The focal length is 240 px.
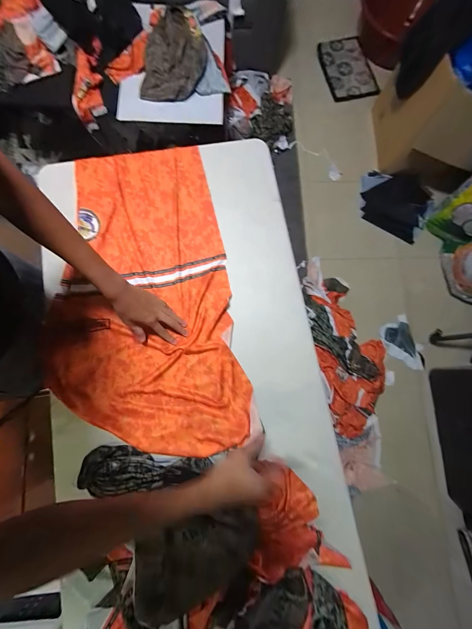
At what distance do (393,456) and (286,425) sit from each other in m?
1.09

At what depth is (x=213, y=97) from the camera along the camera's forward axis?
1004 mm

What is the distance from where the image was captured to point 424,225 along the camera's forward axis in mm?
1438

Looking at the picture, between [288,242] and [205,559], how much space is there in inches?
25.92

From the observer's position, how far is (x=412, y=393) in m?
1.30

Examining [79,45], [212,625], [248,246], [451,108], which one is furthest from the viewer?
[451,108]

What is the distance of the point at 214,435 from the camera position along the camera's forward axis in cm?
49.5

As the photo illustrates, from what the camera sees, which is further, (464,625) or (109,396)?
(464,625)

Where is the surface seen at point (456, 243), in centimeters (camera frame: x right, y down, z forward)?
(124.7, -40.3, 135.0)

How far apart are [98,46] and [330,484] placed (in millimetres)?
1752

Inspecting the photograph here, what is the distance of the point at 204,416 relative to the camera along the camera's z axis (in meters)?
0.52

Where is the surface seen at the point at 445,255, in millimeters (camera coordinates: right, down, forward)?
(1185, -331, 1347)

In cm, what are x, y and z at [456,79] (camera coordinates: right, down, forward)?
(96.4, -102.5, 104.2)

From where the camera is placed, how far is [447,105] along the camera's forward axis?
111.7 centimetres

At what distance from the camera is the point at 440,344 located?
1336mm

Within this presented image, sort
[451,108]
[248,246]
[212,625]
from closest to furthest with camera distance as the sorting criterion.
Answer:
1. [212,625]
2. [248,246]
3. [451,108]

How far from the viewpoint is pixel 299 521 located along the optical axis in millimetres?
474

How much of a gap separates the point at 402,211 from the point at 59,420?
1.87m

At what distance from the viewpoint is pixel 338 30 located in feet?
5.51

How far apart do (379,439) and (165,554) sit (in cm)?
117.5

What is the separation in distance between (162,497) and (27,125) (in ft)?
7.09

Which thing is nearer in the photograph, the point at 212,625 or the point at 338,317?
the point at 212,625
